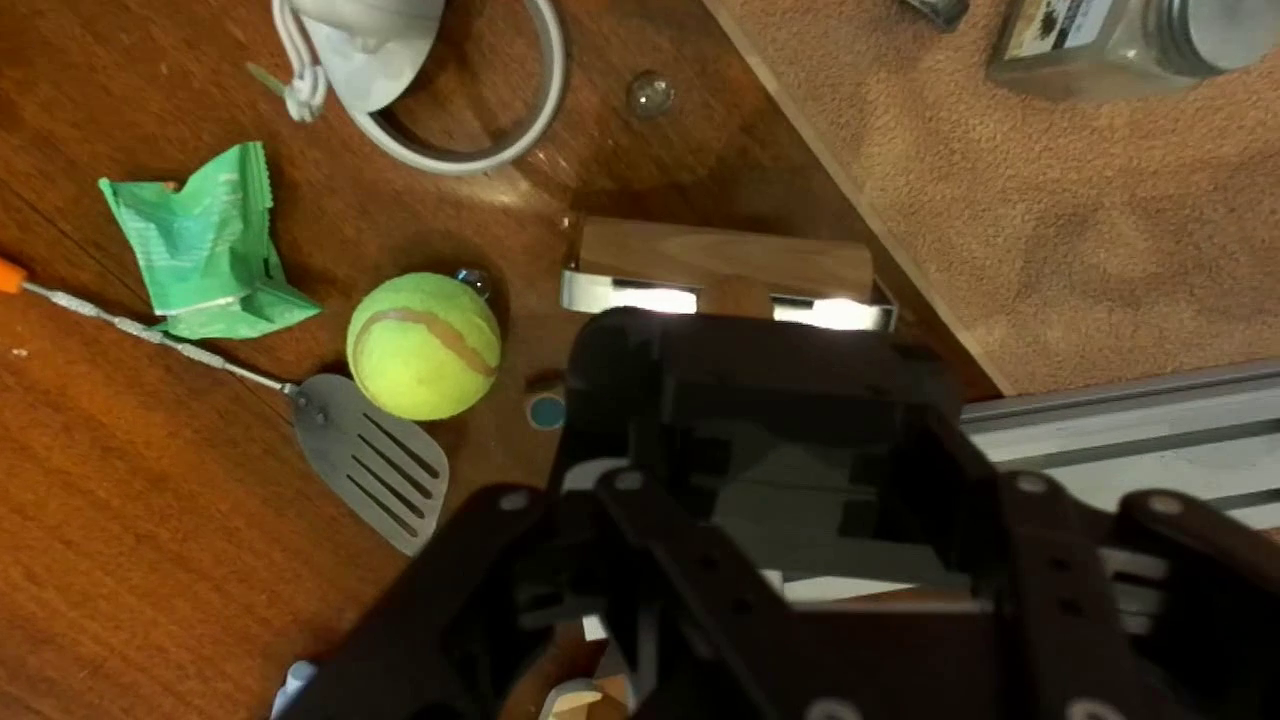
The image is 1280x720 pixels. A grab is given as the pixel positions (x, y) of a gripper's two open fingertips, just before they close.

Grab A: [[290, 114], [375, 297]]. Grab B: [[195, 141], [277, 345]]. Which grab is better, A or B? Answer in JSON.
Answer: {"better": "B", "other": "misses"}

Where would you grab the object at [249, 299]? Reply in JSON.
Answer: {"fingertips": [[170, 159], [280, 349]]}

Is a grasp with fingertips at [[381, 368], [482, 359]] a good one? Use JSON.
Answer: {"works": false, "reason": "too_narrow"}

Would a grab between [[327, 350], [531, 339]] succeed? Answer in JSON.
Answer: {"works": true}

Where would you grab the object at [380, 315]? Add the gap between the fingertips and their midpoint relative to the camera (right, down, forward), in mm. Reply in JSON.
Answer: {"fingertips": [[343, 284], [511, 395]], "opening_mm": 85, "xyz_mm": [-94, -9, 320]}

